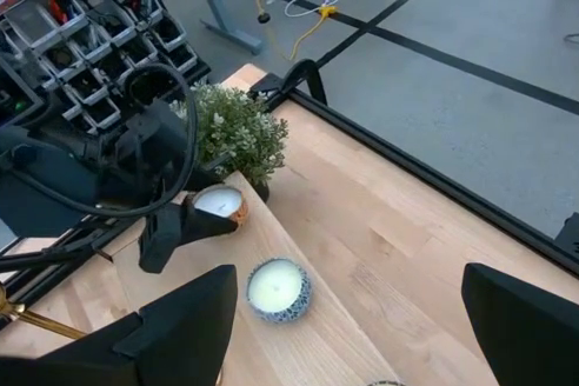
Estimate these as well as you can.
Input: What's the remaining forward stroke to the blue-patterned candle, in m? A rough figure will do.
Output: Roughly 0.22 m.
Input: tell me up or down in the wrist image to point at the blue-patterned candle
Output: The gripper should go down.
Input: For the next grasp on the blue-patterned candle, shift left or shift right?
Output: Left!
